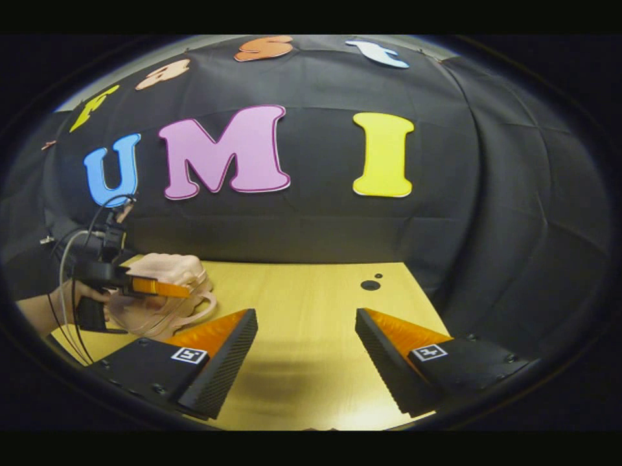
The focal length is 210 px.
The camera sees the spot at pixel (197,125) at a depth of 428 mm.
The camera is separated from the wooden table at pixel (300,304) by 480 mm.
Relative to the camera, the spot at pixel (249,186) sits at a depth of 503 mm.
